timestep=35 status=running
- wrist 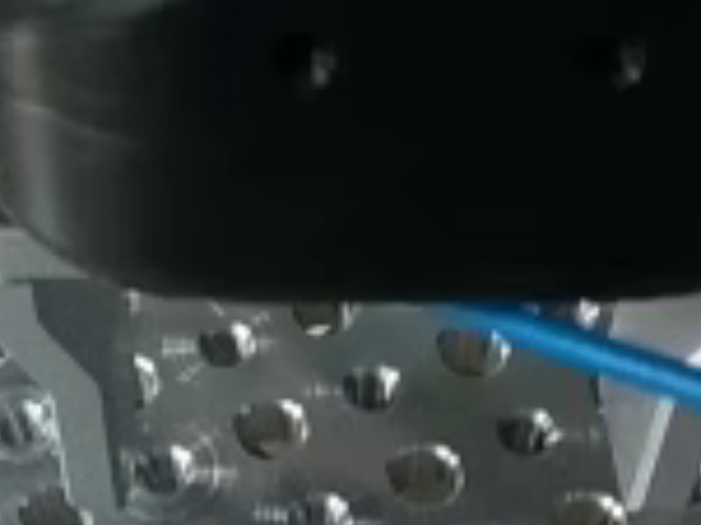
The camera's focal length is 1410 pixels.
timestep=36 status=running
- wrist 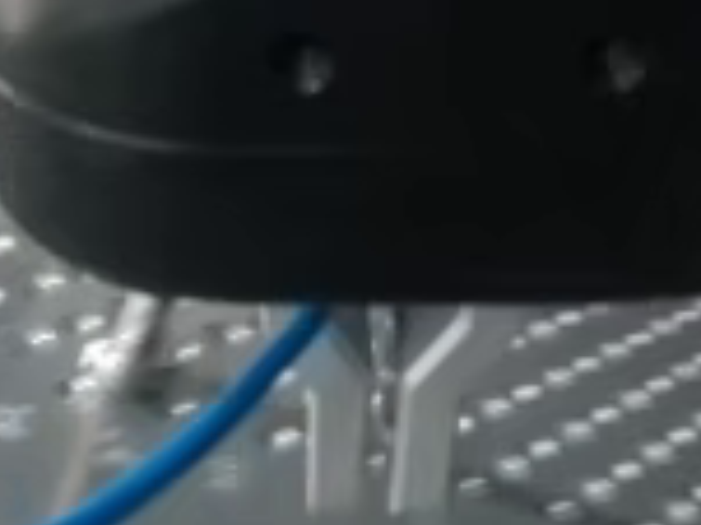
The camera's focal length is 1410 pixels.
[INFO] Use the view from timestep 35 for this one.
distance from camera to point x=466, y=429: 174 mm
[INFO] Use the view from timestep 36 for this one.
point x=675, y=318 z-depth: 380 mm
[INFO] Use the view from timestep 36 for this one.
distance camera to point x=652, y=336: 363 mm
